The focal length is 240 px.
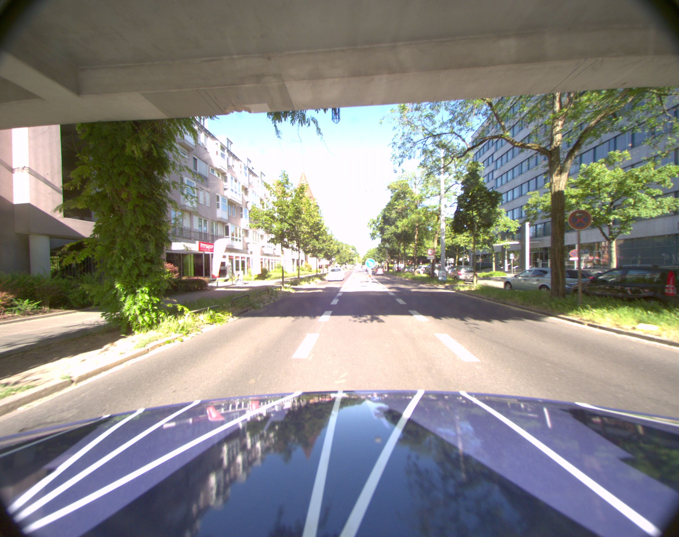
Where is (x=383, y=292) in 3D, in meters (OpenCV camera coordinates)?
(2.59, 1.32, 14.55)

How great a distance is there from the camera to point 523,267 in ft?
118

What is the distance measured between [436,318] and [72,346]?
9.08 m

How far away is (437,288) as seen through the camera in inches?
702

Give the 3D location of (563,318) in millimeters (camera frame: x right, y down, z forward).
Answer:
(6579, 1404, 7036)

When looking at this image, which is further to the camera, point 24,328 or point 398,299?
point 398,299

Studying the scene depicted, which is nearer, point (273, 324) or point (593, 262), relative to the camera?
point (273, 324)

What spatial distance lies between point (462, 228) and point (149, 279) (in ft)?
50.3

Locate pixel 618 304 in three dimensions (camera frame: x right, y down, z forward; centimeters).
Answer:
(844, 100, 726)

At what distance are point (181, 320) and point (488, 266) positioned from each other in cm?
5847

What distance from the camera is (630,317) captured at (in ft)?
20.0

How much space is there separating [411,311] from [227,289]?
43.3 feet

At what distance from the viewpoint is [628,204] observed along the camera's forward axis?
52.2 ft

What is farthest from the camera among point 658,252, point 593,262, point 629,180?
point 593,262

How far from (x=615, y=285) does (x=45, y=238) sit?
2127 cm

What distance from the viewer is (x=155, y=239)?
18.6 feet

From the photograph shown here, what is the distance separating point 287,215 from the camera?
14.4 metres

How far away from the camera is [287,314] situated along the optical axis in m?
8.79

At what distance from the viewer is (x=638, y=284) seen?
736cm

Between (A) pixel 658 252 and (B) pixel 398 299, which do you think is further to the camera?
(A) pixel 658 252

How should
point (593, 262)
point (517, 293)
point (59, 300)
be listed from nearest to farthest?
point (59, 300), point (517, 293), point (593, 262)

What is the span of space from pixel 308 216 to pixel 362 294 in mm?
6195

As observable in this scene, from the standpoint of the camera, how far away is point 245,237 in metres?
31.9
